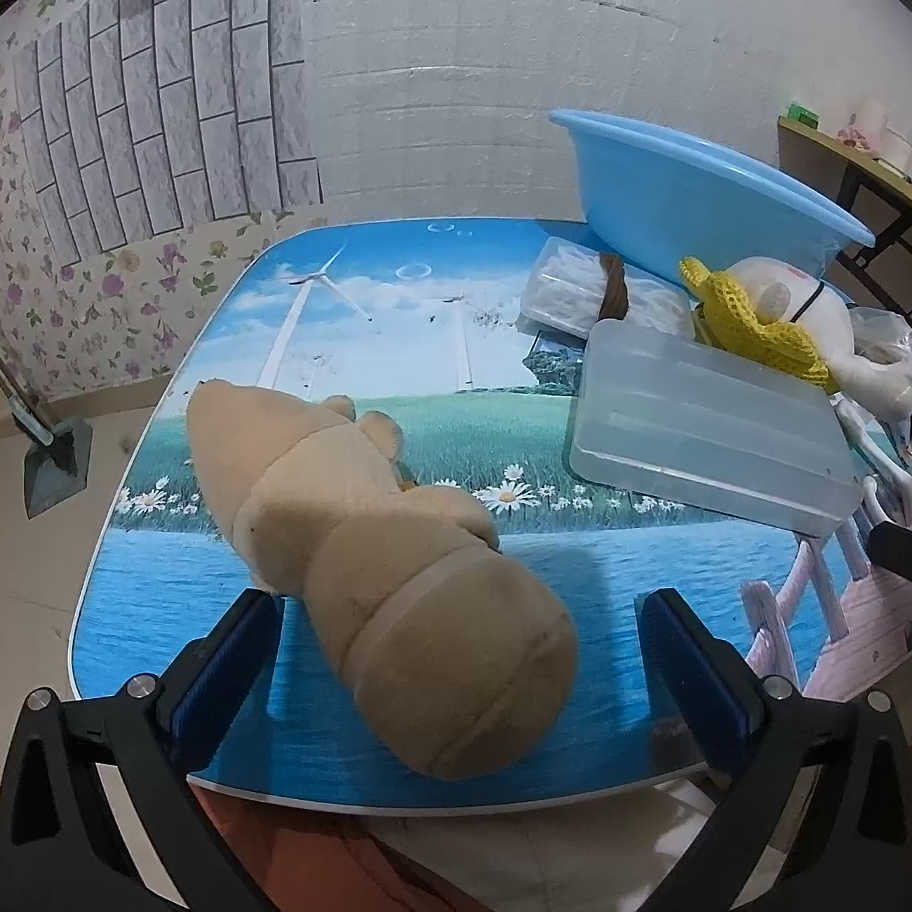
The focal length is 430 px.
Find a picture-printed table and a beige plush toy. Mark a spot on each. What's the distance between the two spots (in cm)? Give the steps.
Picture-printed table: pixel (385, 337), depth ≈ 19.2 cm
Beige plush toy: pixel (398, 561), depth ≈ 7.7 cm
Gap across the image ≈ 8.1 cm
Depth gap = 19.2 - 7.7 = 11.5 cm
Distance = sqrt(gap across the image^2 + depth gap^2) = sqrt(8.1^2 + 11.5^2) = 14.1 cm
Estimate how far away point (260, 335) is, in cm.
19.7
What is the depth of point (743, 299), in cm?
13.2
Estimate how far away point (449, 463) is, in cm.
14.5
